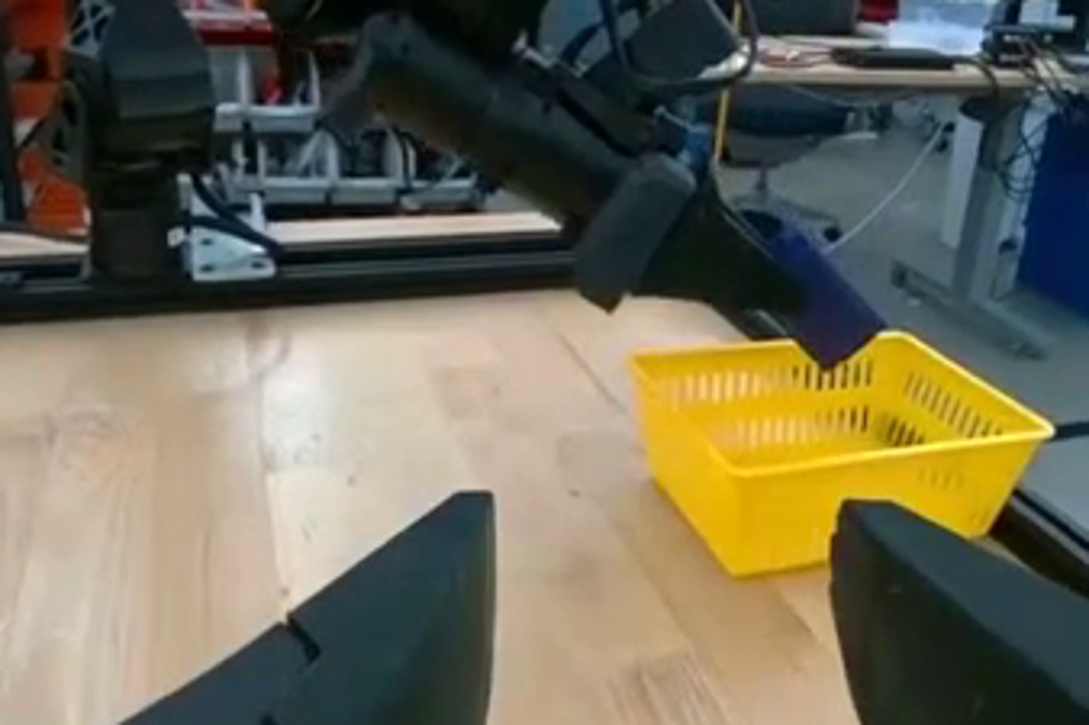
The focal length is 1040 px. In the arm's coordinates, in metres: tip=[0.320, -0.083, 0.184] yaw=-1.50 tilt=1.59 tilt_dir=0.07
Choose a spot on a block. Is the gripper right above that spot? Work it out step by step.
Block: pixel (823, 298)
Where the gripper would land: below the image
Error right in the image: about 0.104 m
Error up in the image: about 0.334 m
Image right, in the arm's axes = (cos(yaw), sin(yaw)) = (cos(-1.50), sin(-1.50)) = (0.071, -0.997)
Image up, in the arm's axes = (-sin(yaw), cos(yaw)) = (0.997, 0.071)
Move = error right * image right + error up * image up = 0.104 * (0.071, -0.997) + 0.334 * (0.997, 0.071) = (0.340, -0.080) m
Goal = tip + move = (0.320, -0.083) + (0.340, -0.080) = (0.660, -0.163) m
Distance to move = sqrt(0.340^2 + (-0.080)^2) = 0.349 m
Lined up (within 0.02 m)? 0.349 >= 0.02, so no
